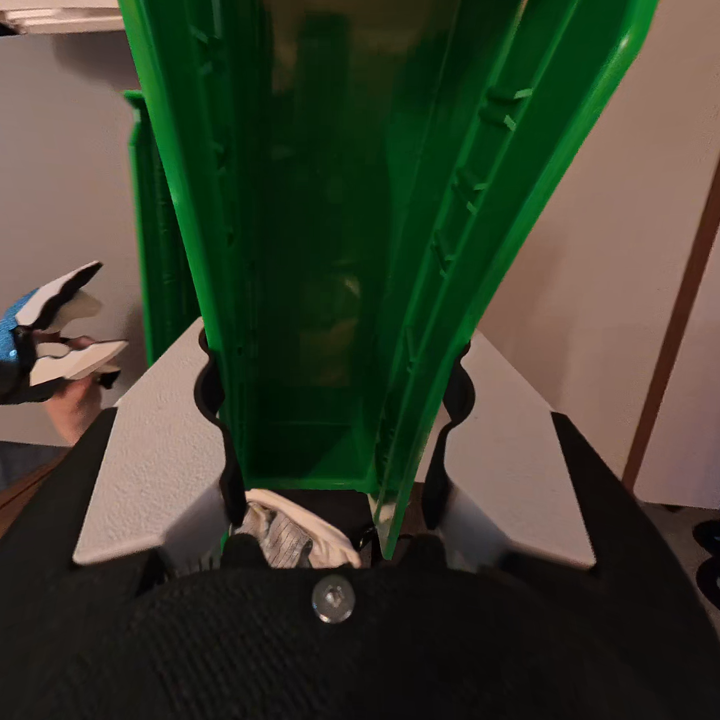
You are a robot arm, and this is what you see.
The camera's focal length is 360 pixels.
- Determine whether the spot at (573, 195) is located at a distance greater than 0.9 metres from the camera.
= No.
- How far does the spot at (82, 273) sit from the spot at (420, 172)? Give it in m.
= 0.350
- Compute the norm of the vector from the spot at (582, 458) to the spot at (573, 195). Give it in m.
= 0.425
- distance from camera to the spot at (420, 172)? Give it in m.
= 0.165
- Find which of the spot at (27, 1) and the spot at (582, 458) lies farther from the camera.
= spot at (27, 1)
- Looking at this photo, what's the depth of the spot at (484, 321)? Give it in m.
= 0.463
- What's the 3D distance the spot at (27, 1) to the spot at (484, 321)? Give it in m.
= 0.544
